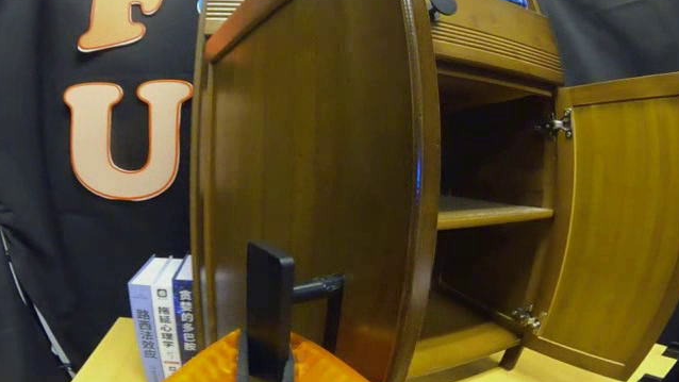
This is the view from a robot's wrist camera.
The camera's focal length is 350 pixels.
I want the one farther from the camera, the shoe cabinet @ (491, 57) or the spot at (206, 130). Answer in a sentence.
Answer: In terms of distance to the camera, between the shoe cabinet @ (491, 57) and the spot at (206, 130) the larger belongs to the shoe cabinet @ (491, 57).
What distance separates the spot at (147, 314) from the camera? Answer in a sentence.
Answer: From where the picture was taken, the spot at (147, 314) is about 435 millimetres away.
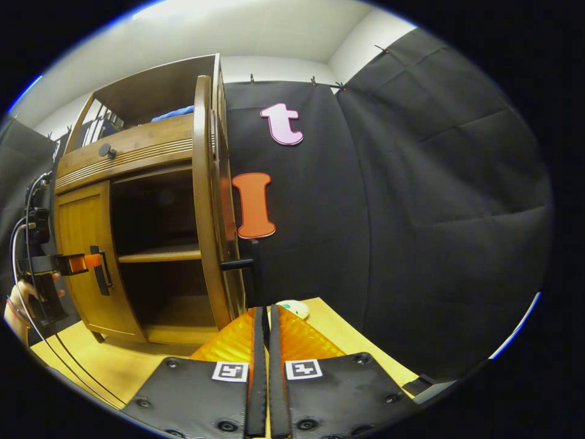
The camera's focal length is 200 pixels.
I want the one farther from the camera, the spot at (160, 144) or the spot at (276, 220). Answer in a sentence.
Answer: In terms of distance to the camera, between the spot at (160, 144) and the spot at (276, 220) the larger belongs to the spot at (276, 220).
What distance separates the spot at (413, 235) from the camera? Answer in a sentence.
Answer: From where the picture was taken, the spot at (413, 235) is about 736 millimetres away.
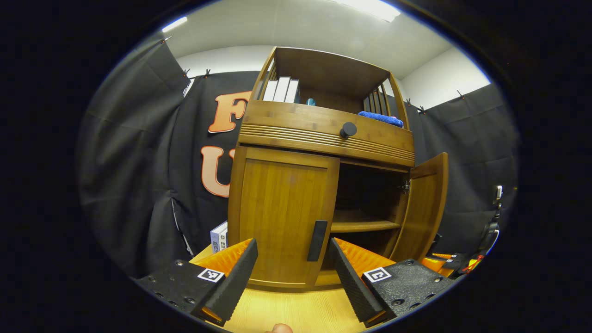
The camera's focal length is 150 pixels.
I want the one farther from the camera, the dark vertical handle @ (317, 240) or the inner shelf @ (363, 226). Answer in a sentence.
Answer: In terms of distance to the camera, between the dark vertical handle @ (317, 240) and the inner shelf @ (363, 226) the larger belongs to the inner shelf.
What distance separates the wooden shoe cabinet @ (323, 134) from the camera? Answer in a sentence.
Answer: From where the picture was taken, the wooden shoe cabinet @ (323, 134) is about 383 millimetres away.
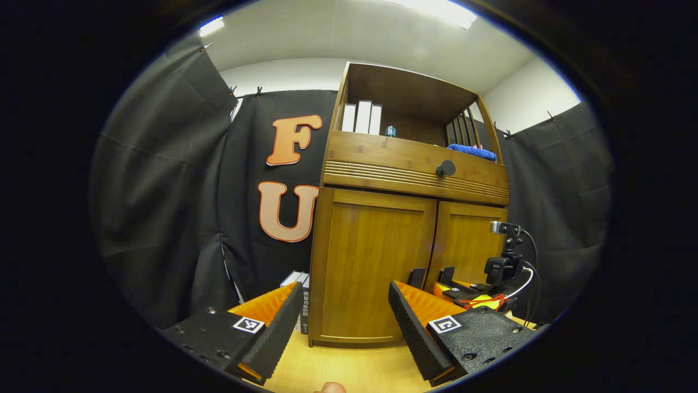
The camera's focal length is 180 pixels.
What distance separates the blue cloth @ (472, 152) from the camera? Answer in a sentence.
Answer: From where the picture was taken, the blue cloth @ (472, 152) is about 426 millimetres away.
